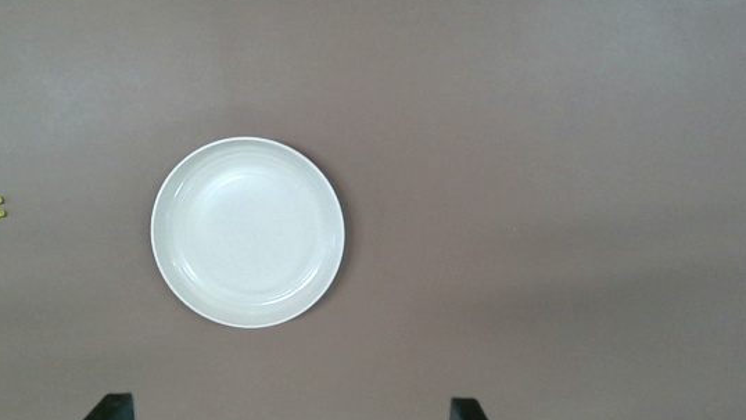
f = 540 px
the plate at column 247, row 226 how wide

19.9 centimetres or so.

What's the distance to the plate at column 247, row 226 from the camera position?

That's 56.8 centimetres.

